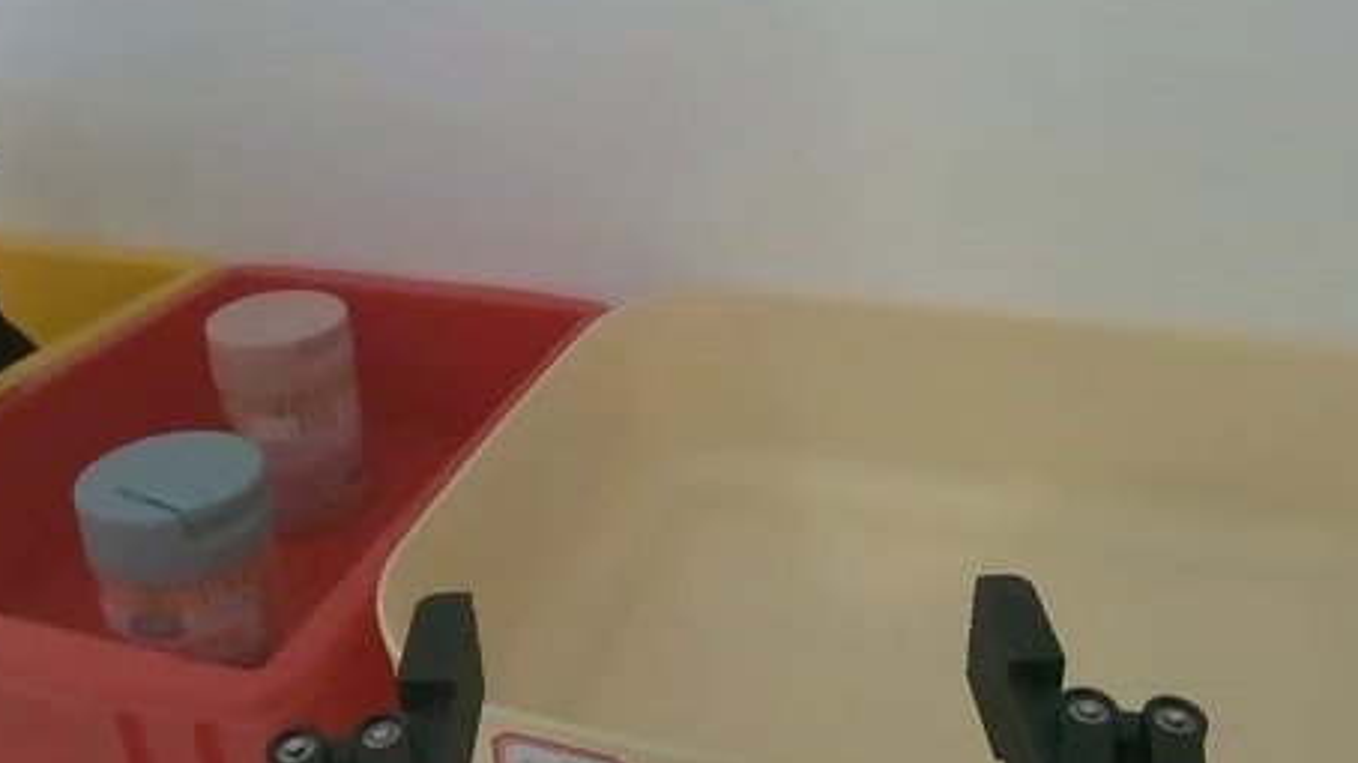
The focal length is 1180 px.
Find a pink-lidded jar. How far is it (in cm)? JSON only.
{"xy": [276, 342], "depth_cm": 40.2}
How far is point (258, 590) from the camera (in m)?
0.327
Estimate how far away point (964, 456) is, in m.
0.453
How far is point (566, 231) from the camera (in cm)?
47.5
